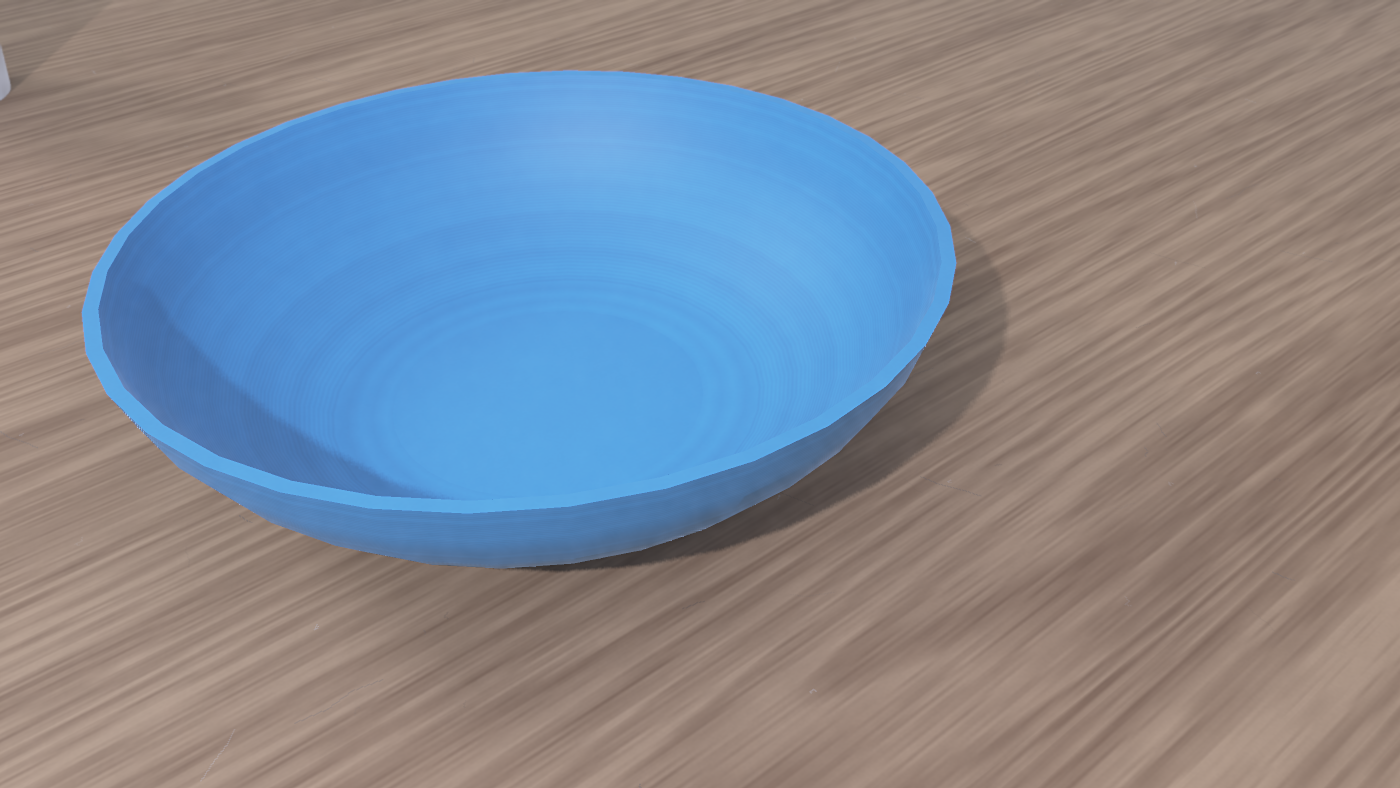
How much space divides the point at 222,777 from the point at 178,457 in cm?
5.5

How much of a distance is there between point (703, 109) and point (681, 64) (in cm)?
14.7

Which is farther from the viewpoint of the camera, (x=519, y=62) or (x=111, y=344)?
(x=519, y=62)

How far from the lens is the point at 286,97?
44.2cm

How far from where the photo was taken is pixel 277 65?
467 mm

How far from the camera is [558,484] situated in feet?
0.85

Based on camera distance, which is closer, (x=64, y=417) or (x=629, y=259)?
(x=64, y=417)

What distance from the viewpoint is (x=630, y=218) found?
33.1 cm

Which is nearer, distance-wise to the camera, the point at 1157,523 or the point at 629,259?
the point at 1157,523

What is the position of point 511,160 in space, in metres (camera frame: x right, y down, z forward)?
(-0.052, -0.065, 0.334)

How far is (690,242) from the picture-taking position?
324 mm

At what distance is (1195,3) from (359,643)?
448 mm

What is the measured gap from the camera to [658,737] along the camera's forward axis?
0.21 metres

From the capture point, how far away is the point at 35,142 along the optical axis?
16.27 inches

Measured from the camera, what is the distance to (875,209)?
29.0 centimetres

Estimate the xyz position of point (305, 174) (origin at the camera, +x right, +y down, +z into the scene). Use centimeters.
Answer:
(-10.1, -5.6, 30.9)

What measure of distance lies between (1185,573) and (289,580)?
0.18 meters

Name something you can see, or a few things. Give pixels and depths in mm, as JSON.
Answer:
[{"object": "bowl", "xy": [521, 312], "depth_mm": 316}]
